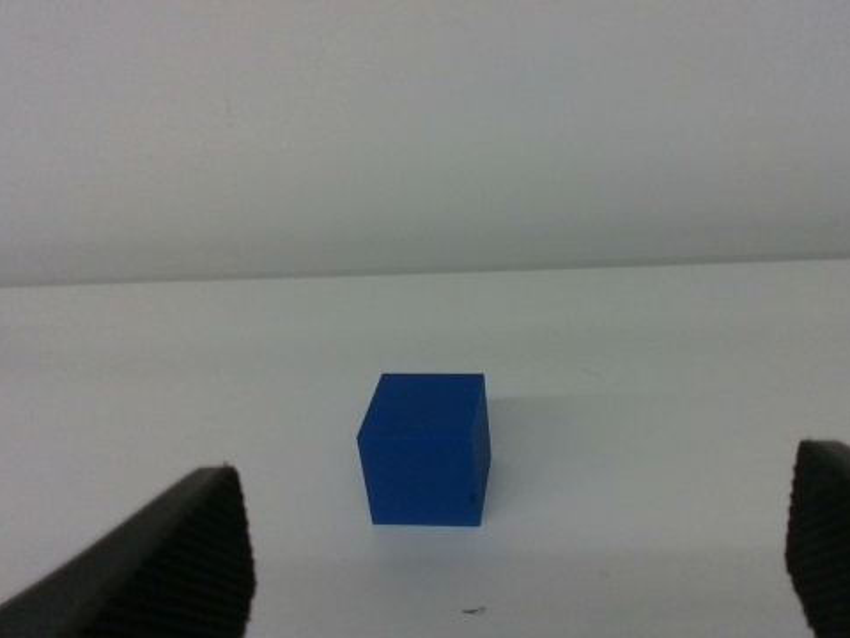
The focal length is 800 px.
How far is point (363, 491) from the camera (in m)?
0.38
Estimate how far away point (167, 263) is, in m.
0.67
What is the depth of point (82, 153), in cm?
62.1
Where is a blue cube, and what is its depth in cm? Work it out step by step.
Location: (425, 449)
Edges: (424, 374), (424, 525)
Size in pixels = 525 − 374 = 151 px
True size ≈ 6.8 cm
Depth = focal length × true size / size in pixels = 800 × 6.8 / 151 = 36.0 cm
